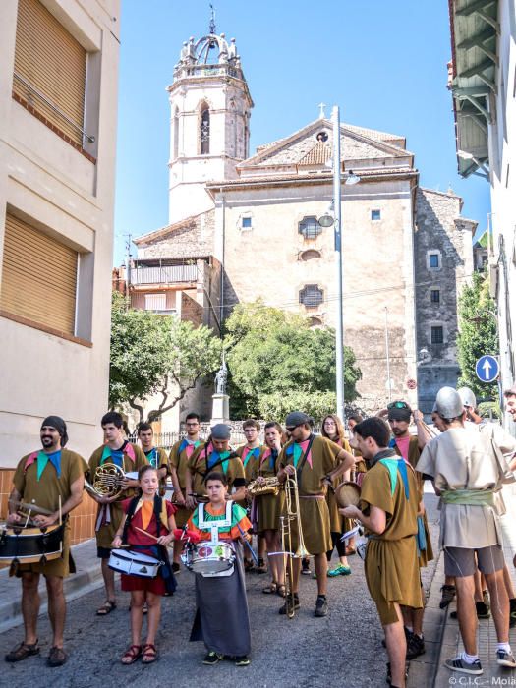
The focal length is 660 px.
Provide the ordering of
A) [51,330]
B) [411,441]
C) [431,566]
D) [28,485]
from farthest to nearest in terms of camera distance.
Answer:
1. [51,330]
2. [431,566]
3. [411,441]
4. [28,485]

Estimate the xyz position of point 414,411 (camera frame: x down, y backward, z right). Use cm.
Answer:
(63, -613, 146)

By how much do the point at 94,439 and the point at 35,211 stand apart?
3.86 metres

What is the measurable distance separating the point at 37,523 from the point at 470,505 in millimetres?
3384

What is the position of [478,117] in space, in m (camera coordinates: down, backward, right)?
(-6.61, -19.22, 6.42)

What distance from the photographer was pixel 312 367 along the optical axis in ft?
122

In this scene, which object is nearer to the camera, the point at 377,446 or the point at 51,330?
the point at 377,446

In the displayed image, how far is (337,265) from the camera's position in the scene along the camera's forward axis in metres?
18.9

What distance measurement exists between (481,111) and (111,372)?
19.0 m

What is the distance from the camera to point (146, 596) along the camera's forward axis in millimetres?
5496

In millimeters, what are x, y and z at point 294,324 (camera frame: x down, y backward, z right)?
(-1208, -41500, 2291)

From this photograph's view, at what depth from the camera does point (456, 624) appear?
5.71 metres

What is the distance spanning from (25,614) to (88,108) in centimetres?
921

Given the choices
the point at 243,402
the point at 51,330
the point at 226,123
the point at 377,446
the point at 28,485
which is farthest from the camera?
the point at 226,123

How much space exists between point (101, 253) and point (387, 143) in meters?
46.4

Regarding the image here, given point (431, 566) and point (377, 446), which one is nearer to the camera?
point (377, 446)

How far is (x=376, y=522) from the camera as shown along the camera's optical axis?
4.43m

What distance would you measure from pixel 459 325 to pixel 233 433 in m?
20.9

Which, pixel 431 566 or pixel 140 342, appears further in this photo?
pixel 140 342

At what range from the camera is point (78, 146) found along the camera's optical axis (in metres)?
11.2

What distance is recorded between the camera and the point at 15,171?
9.41m

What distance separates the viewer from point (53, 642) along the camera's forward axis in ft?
17.3

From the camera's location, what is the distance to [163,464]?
866 centimetres
